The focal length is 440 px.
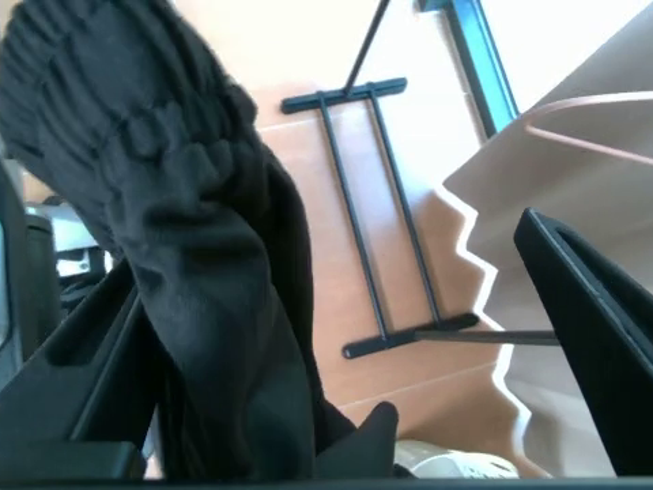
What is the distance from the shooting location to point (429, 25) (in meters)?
1.415

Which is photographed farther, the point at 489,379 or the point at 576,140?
the point at 489,379

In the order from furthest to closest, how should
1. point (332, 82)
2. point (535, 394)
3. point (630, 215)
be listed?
point (332, 82) > point (535, 394) > point (630, 215)

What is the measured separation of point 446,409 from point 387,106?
89.8cm

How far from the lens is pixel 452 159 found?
134.5cm

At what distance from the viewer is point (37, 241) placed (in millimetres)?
423

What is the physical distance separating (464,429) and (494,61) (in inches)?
43.37

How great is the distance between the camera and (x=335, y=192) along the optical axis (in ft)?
4.198

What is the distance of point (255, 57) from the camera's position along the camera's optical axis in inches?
51.65

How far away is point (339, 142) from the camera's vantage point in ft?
4.284

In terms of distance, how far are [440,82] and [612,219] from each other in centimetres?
79.3

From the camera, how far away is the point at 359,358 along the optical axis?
1.204 meters

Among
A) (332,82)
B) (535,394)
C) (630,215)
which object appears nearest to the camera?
(630,215)

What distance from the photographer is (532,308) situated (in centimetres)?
105.0

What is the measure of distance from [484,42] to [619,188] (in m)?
0.848

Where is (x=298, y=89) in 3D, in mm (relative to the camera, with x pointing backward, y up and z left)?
(-1314, 466, 84)

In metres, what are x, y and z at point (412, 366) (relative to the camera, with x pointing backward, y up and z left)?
(-1.217, -0.338, -0.239)

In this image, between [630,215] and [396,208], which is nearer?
[630,215]

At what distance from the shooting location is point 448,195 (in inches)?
51.84

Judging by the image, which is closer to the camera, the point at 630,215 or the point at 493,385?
the point at 630,215

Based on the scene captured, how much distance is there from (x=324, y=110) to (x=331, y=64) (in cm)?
15.6

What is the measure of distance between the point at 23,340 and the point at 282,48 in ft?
3.925

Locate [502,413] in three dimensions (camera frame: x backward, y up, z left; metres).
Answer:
(-1.234, -0.475, -0.497)
